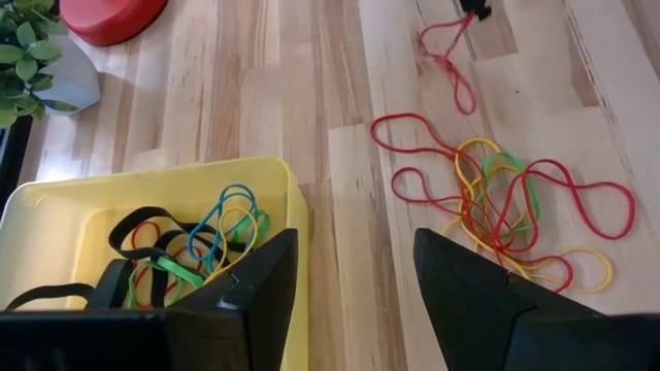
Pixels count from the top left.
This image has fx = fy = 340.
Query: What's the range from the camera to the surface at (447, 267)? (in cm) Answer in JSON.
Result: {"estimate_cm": 8.2}
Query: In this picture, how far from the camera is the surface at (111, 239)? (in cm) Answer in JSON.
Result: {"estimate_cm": 29.0}
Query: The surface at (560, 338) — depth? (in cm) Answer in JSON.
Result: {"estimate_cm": 4.9}
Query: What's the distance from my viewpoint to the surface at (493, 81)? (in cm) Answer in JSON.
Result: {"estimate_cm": 28.7}
